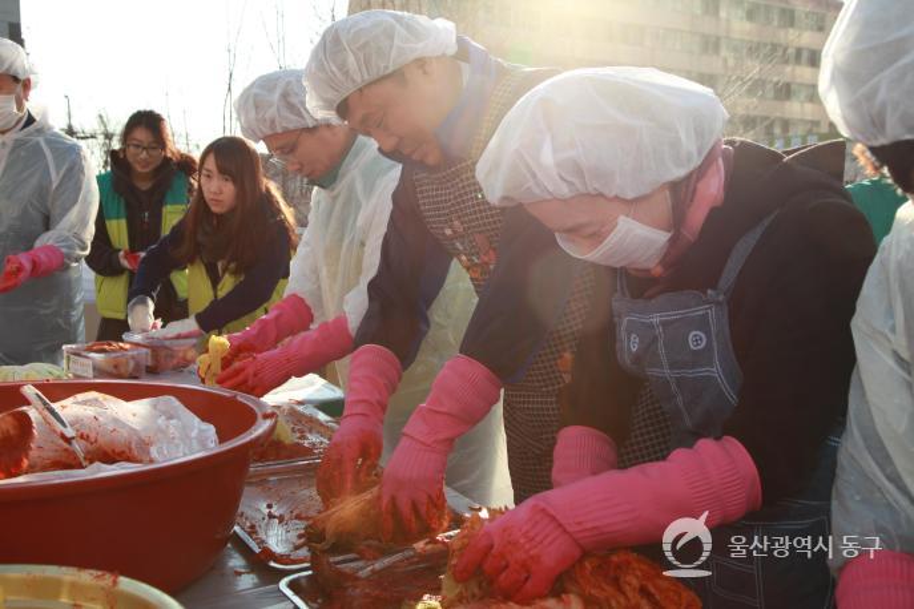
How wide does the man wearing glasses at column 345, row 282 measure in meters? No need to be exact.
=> around 0.5 metres
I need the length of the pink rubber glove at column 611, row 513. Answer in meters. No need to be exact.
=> around 0.4 metres
